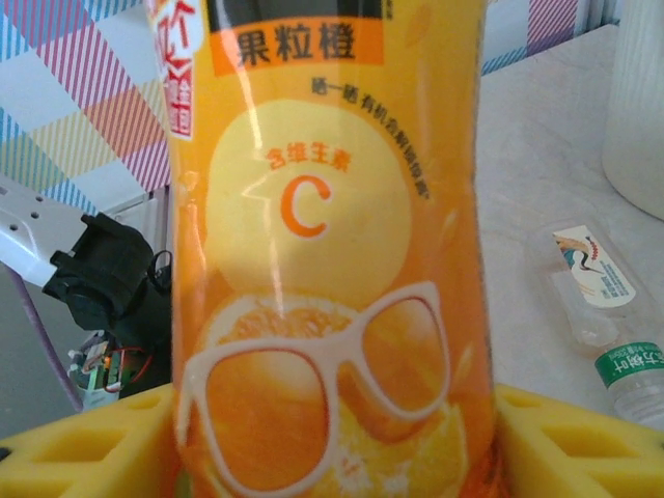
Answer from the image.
Assuming the white-labelled bottle at (612,321) and the orange bottle at (333,363) were identical in real size, which would cover more pixels, the white-labelled bottle at (612,321) or the orange bottle at (333,363)?
Options: the white-labelled bottle | the orange bottle
the orange bottle
Which way could the orange bottle at (333,363) slide in the image and risk hitting the white-labelled bottle at (612,321), right or left?
Options: right | left
right
With fake shallow focus locked on the nearest part of the scene, which of the orange bottle at (333,363) or the white-labelled bottle at (612,321) would look softer?
Options: the orange bottle | the white-labelled bottle
the white-labelled bottle
